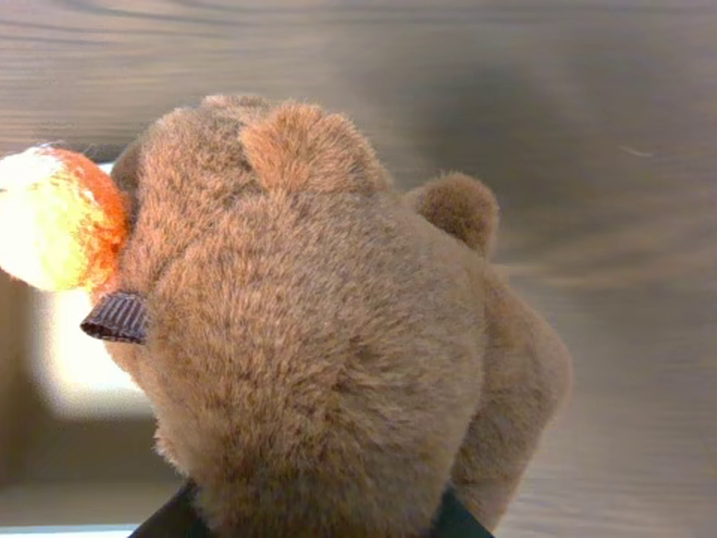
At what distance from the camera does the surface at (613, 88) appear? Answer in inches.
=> 13.5 inches
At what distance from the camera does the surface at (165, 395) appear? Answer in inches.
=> 2.4 inches
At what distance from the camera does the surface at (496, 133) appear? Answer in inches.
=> 13.5 inches
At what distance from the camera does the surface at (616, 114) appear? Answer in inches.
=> 13.4 inches
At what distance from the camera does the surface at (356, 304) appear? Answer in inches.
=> 2.5 inches
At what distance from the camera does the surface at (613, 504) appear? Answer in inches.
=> 12.0 inches
